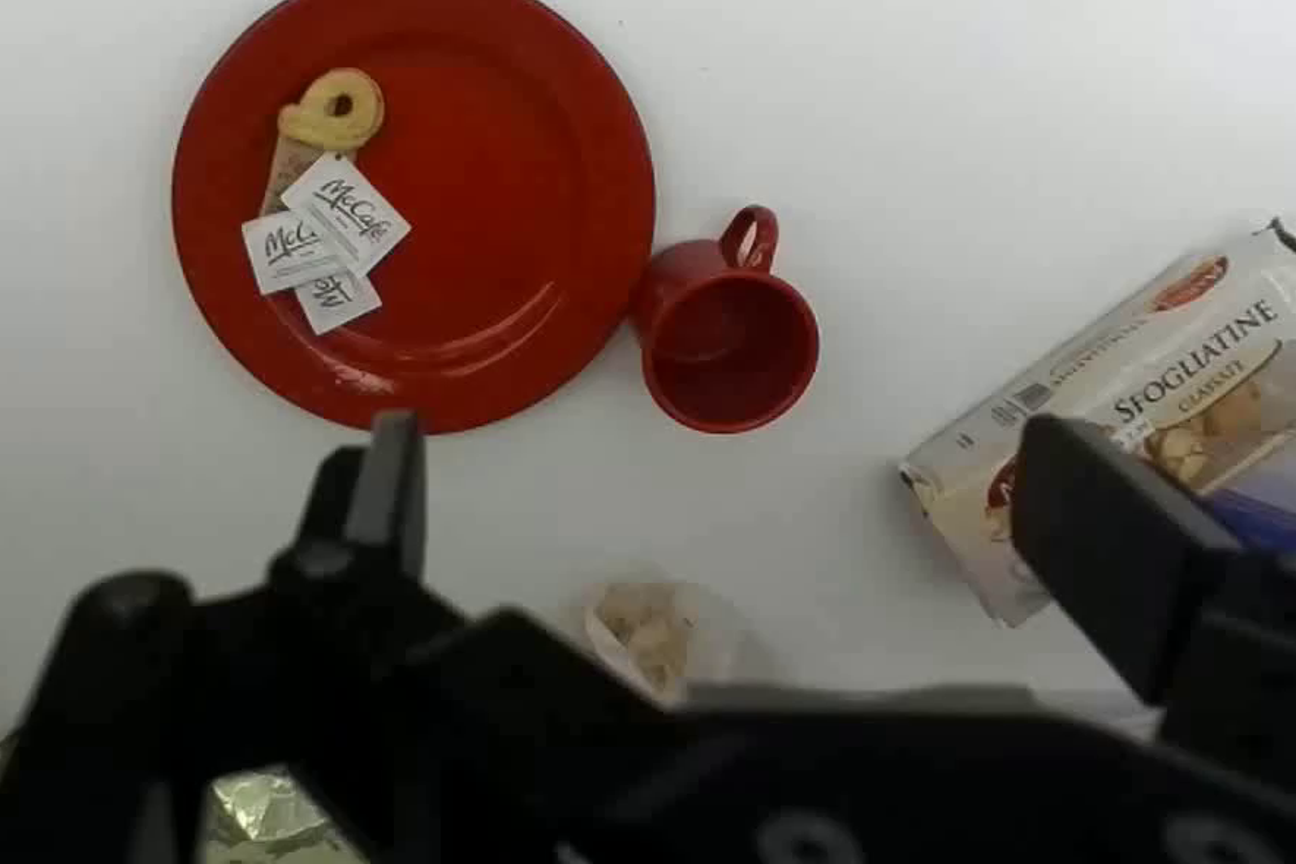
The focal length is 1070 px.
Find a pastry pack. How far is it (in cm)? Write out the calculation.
Location: (1170, 397)
Edges: (1094, 323), (1208, 489)
Apparent size = sqrt((1208 - 1094)^2 + (489 - 323)^2) = 201 px
Real size ≈ 11.3 cm
Distance from the camera = focal length * real size / apparent size = 1070 * 11.3 / 201 = 60.2 cm
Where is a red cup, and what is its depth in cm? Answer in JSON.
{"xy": [732, 352], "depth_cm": 63.2}
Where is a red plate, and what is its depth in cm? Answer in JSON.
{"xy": [495, 177], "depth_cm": 59.8}
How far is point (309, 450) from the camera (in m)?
0.652
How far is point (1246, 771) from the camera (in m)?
0.082
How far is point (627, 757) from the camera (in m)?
0.082
